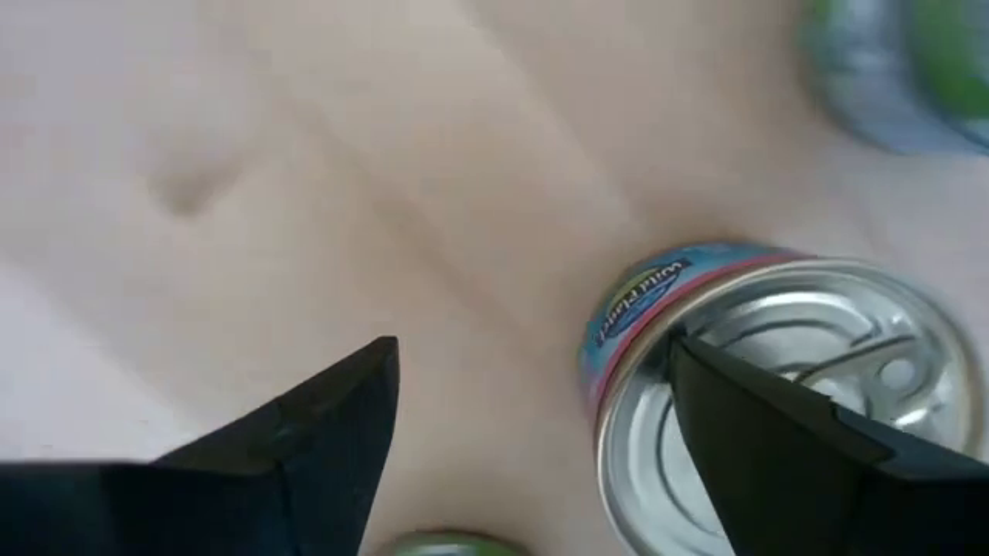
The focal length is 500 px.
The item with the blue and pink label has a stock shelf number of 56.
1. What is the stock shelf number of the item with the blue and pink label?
Its stock shelf number is 56.
2. Should the hand be moved left or right to match up with the pink-banded tin at [807, 317]? Use a full sentence.
Aligning the TCP with the pink-banded tin at [807, 317] requires a shift to the right.
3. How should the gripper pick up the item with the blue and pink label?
Grip it firmly around its rigid sides and avoid catching the ring on top.
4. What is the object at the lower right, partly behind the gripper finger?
It is a metal can with a pull-tab lid.
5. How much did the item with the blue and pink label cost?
The photo doesn't show a price, so I can't tell what it cost.
6. From the wrist camera's point of view, how high or low is the pink-banded tin at [807, 317] relative to the gripper's aim? No need to be exact. Use a full sentence.
Measured in the wrist cam image, the pink-banded tin at [807, 317]'s vertical distance from the end effector's aim line is 11 millimeters up.
